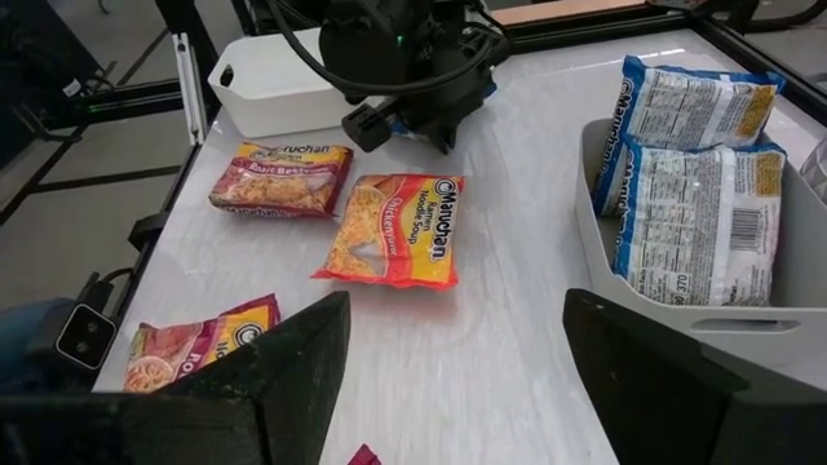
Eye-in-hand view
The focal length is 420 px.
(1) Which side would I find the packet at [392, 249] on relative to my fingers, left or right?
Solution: Left.
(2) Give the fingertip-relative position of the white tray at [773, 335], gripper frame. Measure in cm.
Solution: Right by 19.5cm, down by 8.2cm and forward by 10.7cm.
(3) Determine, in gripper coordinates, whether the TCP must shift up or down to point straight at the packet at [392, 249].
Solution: Down.
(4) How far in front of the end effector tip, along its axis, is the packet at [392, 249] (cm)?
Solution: 23.6cm.
